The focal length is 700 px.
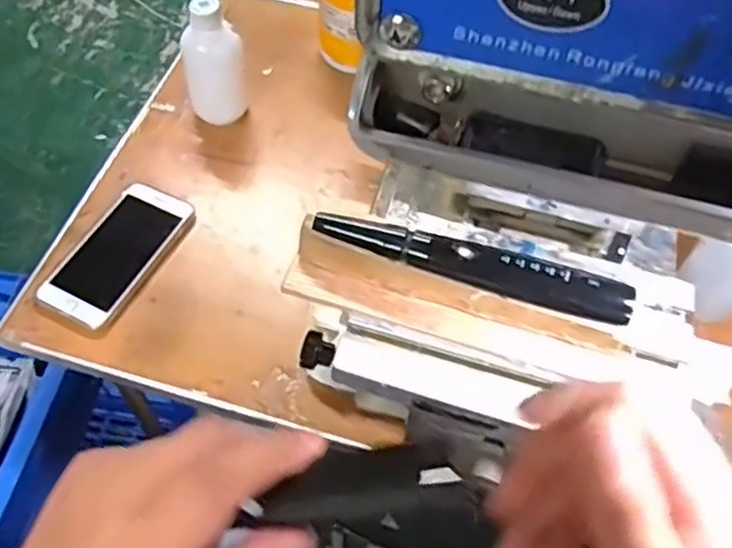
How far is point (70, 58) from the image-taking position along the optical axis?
1810mm

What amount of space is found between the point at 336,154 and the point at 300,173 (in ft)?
0.145

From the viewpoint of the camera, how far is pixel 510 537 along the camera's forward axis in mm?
308

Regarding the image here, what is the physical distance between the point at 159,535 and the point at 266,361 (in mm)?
360

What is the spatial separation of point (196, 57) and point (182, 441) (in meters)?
0.515

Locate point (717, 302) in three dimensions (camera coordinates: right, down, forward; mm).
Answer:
(305, 23, 624)

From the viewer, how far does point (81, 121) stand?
166.0cm

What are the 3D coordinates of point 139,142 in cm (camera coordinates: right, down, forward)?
(-25.1, -14.6, 75.8)

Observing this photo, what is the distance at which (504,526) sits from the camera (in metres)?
0.309

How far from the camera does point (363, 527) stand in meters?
1.172

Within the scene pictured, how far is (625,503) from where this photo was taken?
9.36 inches

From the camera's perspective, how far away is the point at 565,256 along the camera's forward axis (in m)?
0.436

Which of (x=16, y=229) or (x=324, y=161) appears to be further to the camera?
(x=16, y=229)

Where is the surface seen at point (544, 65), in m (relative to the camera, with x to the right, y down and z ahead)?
(0.042, -0.049, 0.163)

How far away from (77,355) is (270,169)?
10.93 inches

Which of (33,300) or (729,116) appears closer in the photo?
(729,116)

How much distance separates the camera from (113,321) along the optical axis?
0.637 meters

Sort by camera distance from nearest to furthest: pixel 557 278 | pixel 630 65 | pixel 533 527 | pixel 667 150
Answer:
pixel 630 65
pixel 667 150
pixel 533 527
pixel 557 278

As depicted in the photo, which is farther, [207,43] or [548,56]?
[207,43]

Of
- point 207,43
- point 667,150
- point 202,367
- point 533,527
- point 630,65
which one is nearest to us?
point 630,65

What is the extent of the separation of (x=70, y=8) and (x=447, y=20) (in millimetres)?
2109

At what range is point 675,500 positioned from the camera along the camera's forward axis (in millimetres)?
245

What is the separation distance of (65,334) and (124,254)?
3.63 inches
